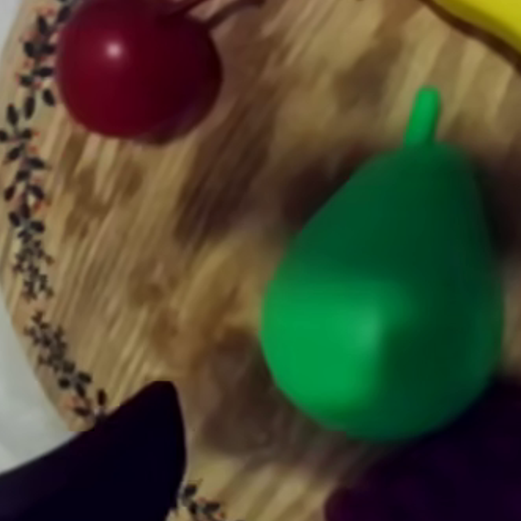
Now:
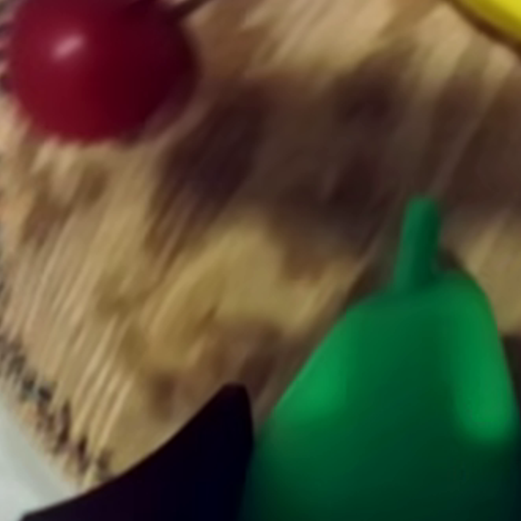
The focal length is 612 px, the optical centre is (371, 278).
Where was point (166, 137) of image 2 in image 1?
[193, 137]
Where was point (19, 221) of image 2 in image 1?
[64, 216]
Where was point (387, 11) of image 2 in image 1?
[378, 16]
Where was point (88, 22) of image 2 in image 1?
[129, 33]
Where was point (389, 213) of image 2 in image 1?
hidden
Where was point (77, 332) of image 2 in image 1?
[114, 317]
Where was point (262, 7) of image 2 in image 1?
[275, 18]
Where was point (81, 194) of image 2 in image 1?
[119, 190]
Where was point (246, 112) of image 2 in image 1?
[261, 110]
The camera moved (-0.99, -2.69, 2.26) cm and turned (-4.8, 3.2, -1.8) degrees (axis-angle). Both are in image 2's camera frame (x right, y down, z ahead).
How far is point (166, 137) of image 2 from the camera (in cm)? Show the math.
In image 1: (193, 137)
Lens distortion: too large to triangulate
Estimated depth ≈ 17.6 cm
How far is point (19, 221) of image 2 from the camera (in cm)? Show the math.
In image 1: (64, 216)
Lens distortion: too large to triangulate
Estimated depth ≈ 19.0 cm
